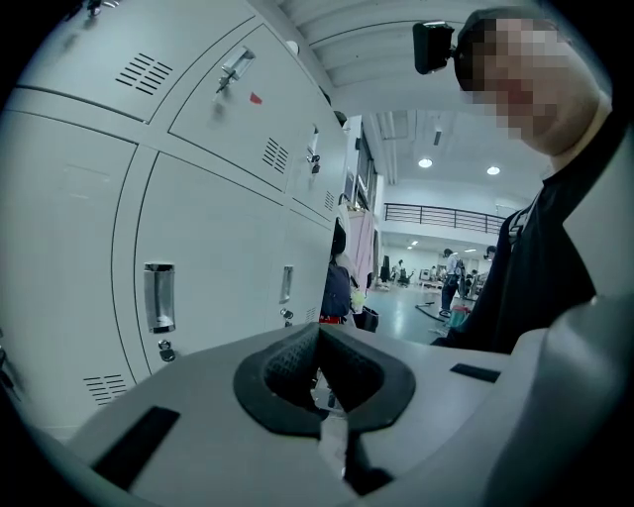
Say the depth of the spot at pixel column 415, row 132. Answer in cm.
~297.2 centimeters
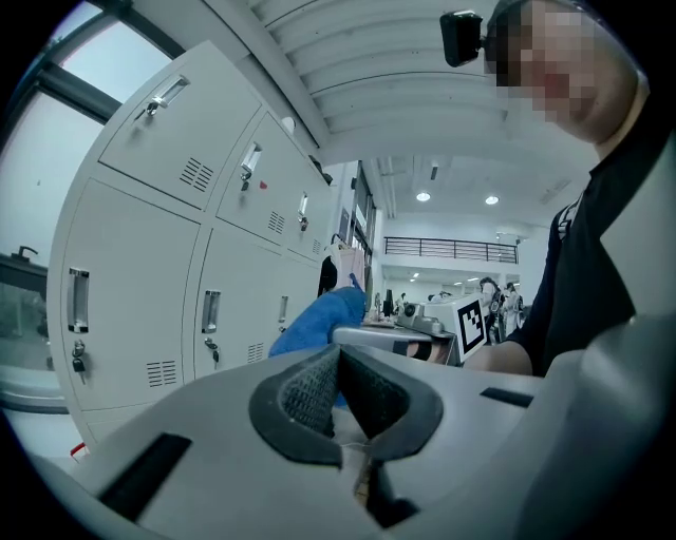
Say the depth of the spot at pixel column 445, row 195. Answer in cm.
~427.2 centimeters
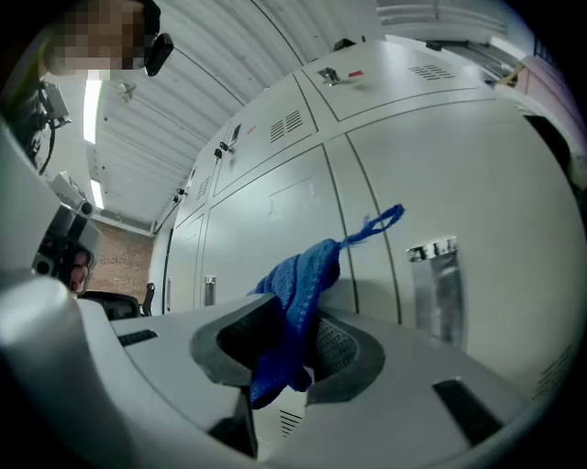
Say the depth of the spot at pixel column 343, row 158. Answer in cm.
~13.8 centimeters
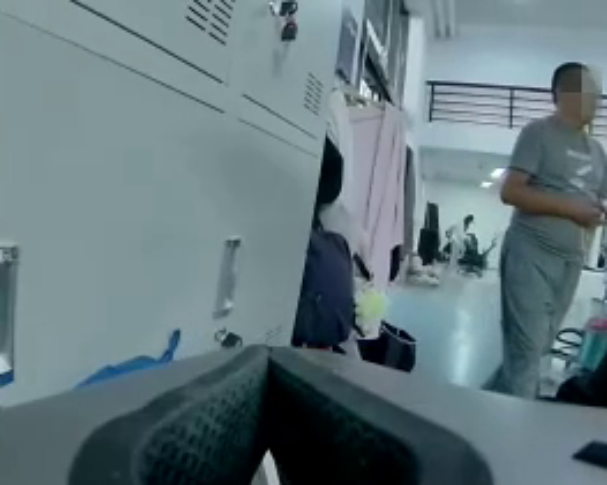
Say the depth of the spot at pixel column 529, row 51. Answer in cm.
~410.9 centimeters
